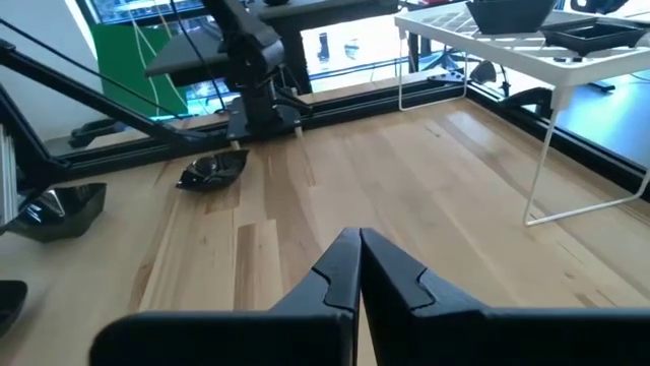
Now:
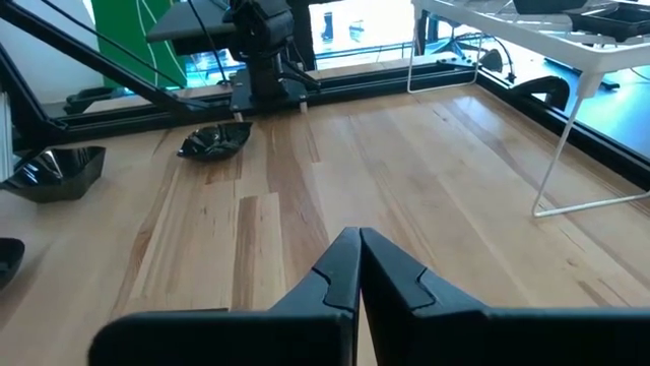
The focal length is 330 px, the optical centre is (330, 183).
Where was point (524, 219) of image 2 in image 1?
[517, 229]
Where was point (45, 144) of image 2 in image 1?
[48, 183]
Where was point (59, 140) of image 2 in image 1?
[62, 178]
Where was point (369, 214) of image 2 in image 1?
hidden
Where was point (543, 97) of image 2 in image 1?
[533, 108]
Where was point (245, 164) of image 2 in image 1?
[243, 192]
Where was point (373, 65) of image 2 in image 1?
[365, 85]
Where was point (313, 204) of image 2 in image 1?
[310, 229]
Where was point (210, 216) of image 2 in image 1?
[210, 245]
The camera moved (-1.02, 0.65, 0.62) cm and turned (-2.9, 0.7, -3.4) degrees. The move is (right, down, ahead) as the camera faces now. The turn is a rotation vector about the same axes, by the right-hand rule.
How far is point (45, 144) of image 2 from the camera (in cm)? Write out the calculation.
Same point in image 1: (48, 183)
Lens distortion: small
Without the rotation = (48, 183) rotated by (2.9, -0.7, 3.4) degrees = (41, 149)
Shift in y = 149 - 144 = 5 px, too small to triangulate
Depth: about 50.7 cm
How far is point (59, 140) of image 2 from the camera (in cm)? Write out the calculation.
Same point in image 1: (62, 178)
Lens distortion: small
Without the rotation = (62, 178) rotated by (2.9, -0.7, 3.4) degrees = (56, 145)
Shift in y = 145 - 140 = 5 px, too small to triangulate
Depth: about 51.1 cm
